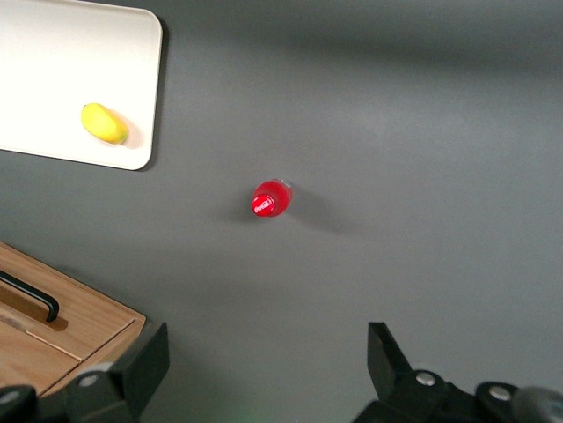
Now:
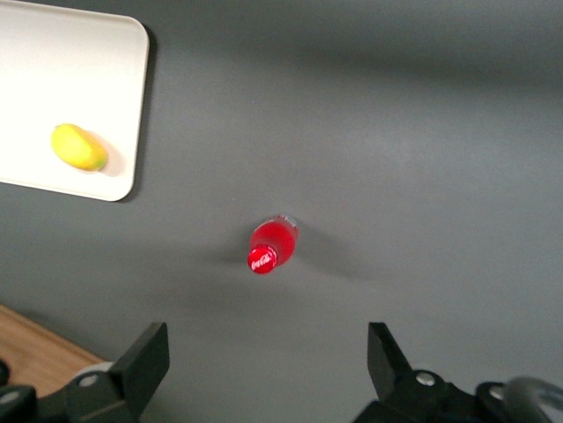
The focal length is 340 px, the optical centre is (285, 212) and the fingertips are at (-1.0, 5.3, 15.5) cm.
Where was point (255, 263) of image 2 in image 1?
[257, 207]
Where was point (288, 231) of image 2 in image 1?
[284, 189]
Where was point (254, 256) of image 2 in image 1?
[256, 202]
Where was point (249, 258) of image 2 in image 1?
[252, 205]
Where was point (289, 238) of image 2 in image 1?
[285, 194]
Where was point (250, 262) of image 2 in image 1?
[253, 207]
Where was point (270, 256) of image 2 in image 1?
[269, 202]
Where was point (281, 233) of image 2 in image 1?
[279, 189]
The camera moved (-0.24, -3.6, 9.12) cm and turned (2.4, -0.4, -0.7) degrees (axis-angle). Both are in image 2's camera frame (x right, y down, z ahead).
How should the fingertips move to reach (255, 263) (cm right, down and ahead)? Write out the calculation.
Match in image 1: (257, 207)
Lens distortion: small
Without the rotation = (257, 207) rotated by (-2.4, 0.4, 0.7) degrees = (259, 221)
Parallax in y = 221 - 263 = -42 px
Pixels from centre = 221 - 212 = 9 px
Depth = (focal length * move down - pixels from centre * move ahead) / parallax = (340 * (-3.6) - 9 * 9.12) / (-42) = (-1224 - 82.08) / (-42) = -1306.08 / (-42) = 31.1 cm
Right of the camera = (x - centre x) * depth / focal length = (255 - 285) * 31.1 / 340 = -2.7 cm
Down from the camera = (y - centre y) * depth / focal length = (263 - 212) * 31.1 / 340 = 4.7 cm
From the fingertips = (right, down, depth) - fingertips = (-2.7, 4.7, 31.1) - (-1.0, 5.3, 15.5) = (-1.7, -0.6, 15.6) cm
Is that point where the fingertips would close? no
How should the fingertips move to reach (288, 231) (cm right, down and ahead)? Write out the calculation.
Match in image 1: (284, 189)
Lens distortion: small
Without the rotation = (284, 189) rotated by (-2.4, 0.4, 0.7) degrees = (287, 203)
Parallax in y = 203 - 231 = -28 px
Pixels from centre = 203 - 212 = -9 px
Depth = (focal length * move down - pixels from centre * move ahead) / parallax = (340 * (-3.6) - (-9) * 9.12) / (-28) = (-1224 - (-82.08)) / (-28) = -1141.92 / (-28) = 40.8 cm
Right of the camera = (x - centre x) * depth / focal length = (288 - 285) * 40.8 / 340 = 0.4 cm
Down from the camera = (y - centre y) * depth / focal length = (231 - 212) * 40.8 / 340 = 2.3 cm
From the fingertips = (right, down, depth) - fingertips = (0.4, 2.3, 40.8) - (-1.0, 5.3, 15.5) = (1.4, -3.0, 25.3) cm
Is that point where the fingertips would close? no
